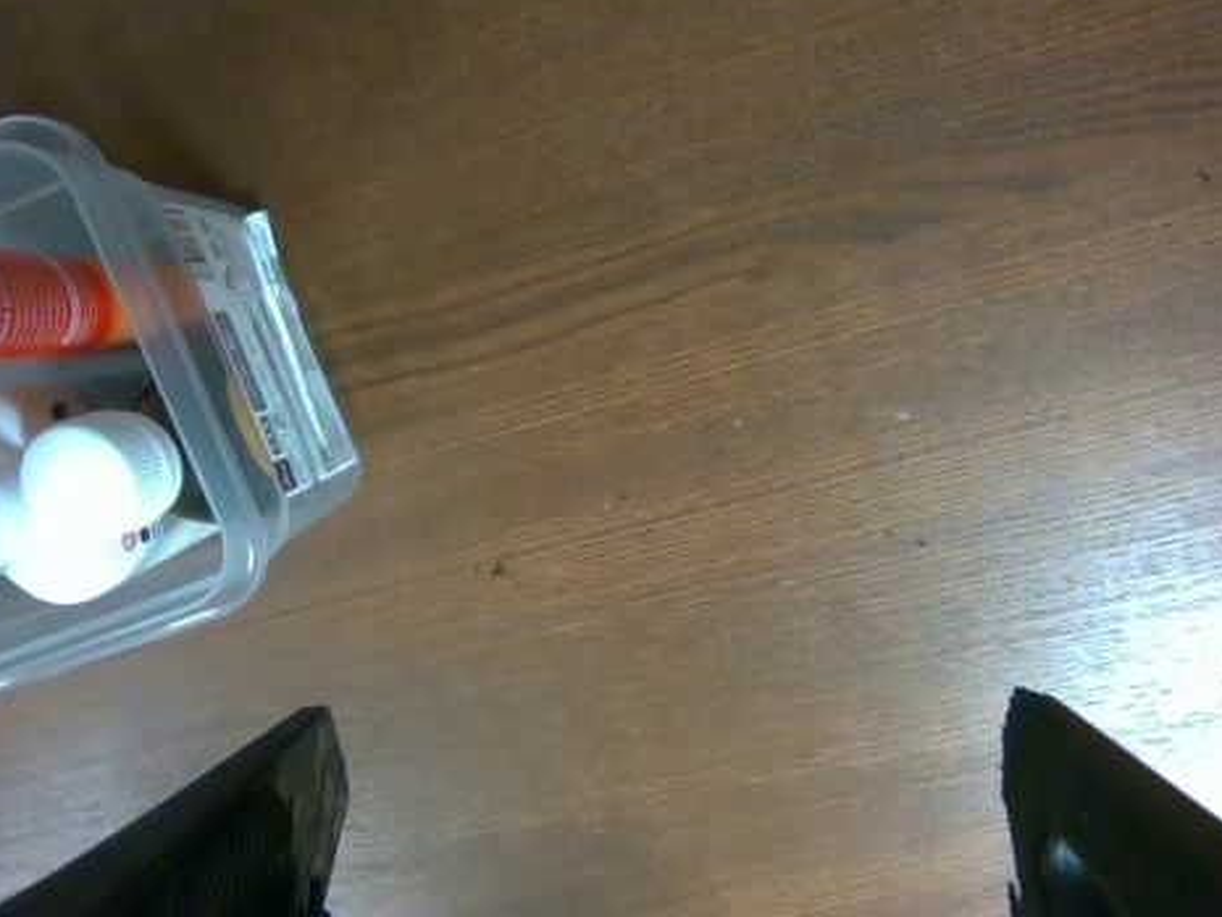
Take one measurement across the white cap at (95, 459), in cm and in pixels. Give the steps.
Physical size ≈ 3.0 cm
Edge pixels: (81, 415), (120, 533)
Apparent size = √((120 − 81)² + (533 − 415)²) = 124 px
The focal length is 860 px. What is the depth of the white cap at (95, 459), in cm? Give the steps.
Depth = focal length × physical size ÷ apparent size = 860 × 3.0 ÷ 124 = 20.8 cm
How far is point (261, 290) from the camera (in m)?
0.28
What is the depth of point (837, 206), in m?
0.28
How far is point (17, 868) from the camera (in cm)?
36.8
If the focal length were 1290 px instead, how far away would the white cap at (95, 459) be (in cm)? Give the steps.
Depth = focal length × physical size ÷ apparent size = 1290 × 3.0 ÷ 124 = 31.2 cm
